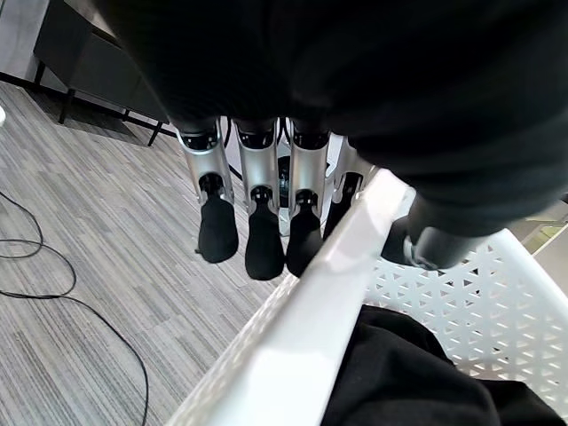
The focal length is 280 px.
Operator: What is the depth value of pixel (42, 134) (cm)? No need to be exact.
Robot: Depth: 127 centimeters.
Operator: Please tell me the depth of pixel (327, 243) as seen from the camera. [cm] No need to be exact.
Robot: Estimated at 10 centimeters.
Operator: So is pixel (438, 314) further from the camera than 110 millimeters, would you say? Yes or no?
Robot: yes
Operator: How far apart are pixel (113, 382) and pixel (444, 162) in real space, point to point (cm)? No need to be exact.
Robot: approx 89 centimeters
